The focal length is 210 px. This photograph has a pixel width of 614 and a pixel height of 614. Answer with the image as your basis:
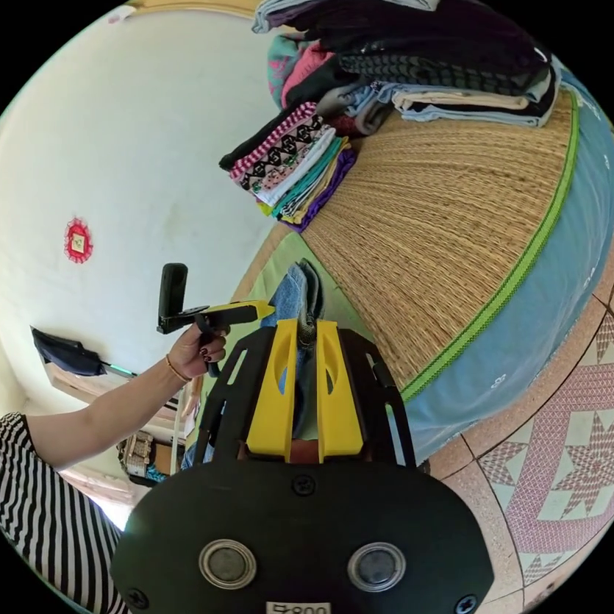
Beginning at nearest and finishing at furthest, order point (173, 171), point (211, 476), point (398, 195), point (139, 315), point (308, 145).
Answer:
1. point (211, 476)
2. point (398, 195)
3. point (308, 145)
4. point (173, 171)
5. point (139, 315)

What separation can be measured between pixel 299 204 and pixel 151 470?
4439mm

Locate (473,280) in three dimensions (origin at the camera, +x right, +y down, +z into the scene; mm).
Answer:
(244, -45, 246)

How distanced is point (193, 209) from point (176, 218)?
133 millimetres

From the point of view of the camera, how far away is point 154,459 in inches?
90.68

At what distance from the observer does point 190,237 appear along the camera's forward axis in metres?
1.295

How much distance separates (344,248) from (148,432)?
415.0 centimetres

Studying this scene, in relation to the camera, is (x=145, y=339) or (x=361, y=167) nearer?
(x=361, y=167)

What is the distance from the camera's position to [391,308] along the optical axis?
36.7 centimetres

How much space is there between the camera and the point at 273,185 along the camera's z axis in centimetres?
73.8

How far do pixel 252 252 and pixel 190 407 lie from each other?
1537 millimetres

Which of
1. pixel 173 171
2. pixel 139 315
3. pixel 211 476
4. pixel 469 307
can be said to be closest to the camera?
pixel 211 476

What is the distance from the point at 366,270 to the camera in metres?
0.473

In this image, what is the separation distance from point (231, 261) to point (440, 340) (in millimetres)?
1519

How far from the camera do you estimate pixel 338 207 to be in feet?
2.367

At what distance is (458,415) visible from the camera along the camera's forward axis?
267 millimetres

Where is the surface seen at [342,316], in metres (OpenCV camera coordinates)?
(0.083, 0.021, 0.479)

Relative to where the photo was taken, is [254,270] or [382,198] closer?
[382,198]

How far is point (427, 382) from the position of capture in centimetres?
25.1

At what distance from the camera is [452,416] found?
268mm

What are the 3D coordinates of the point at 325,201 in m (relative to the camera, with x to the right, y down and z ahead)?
(0.080, -0.462, 0.840)

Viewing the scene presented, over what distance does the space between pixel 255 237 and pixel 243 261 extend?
0.212 m

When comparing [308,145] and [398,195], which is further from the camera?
[308,145]
